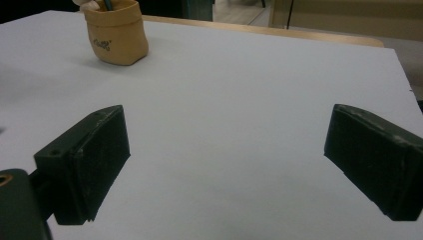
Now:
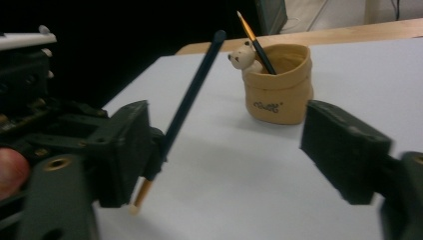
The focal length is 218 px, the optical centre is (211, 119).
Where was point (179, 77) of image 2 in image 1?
[56, 27]
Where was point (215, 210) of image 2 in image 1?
[23, 111]
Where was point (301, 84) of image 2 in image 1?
[126, 28]
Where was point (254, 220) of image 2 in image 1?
[52, 116]
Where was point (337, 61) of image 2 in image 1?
[185, 36]
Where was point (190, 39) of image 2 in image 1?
hidden
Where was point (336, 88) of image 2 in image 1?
[171, 50]
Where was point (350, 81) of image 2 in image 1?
[183, 47]
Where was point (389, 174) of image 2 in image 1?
on the gripper
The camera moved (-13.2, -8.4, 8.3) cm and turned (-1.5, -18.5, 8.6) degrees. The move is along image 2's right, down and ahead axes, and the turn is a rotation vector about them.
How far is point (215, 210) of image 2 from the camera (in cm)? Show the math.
Same point in image 1: (23, 111)
Lens distortion: small
Without the rotation = (23, 111) rotated by (1.5, 18.5, -8.6) degrees = (122, 126)
Shift in x = 122 - 215 = -93 px
Pixels from centre = 122 - 211 = -89 px
Depth = (focal length × move right - pixels from centre × move ahead) / shift = (218 × (-13.2) - (-89) × 8.3) / (-93) = (-2877.6 - (-738.7)) / (-93) = -2138.9 / (-93) = 23.0 cm
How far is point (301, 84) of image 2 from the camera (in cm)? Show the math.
Same point in image 1: (126, 28)
Lens distortion: small
Without the rotation = (126, 28) rotated by (1.5, 18.5, -8.6) degrees = (188, 36)
Shift in x = 188 - 301 = -113 px
Pixels from centre = 188 - 211 = -23 px
Depth = (focal length × move right - pixels from centre × move ahead) / shift = (218 × (-13.2) - (-23) × 8.3) / (-113) = (-2877.6 - (-190.9)) / (-113) = -2686.7 / (-113) = 23.8 cm
